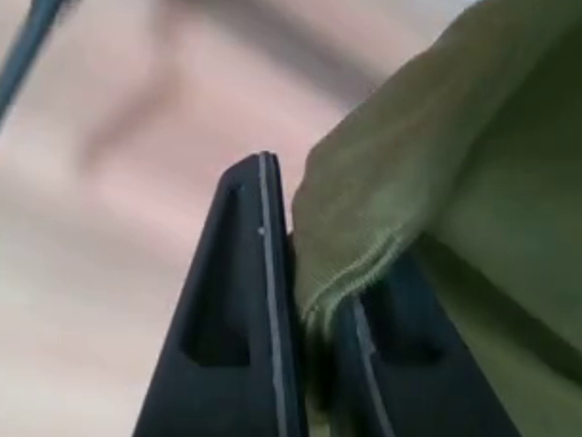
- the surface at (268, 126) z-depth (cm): 77.0
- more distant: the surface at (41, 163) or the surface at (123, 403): surface at (123, 403)
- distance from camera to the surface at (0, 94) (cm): 44.7
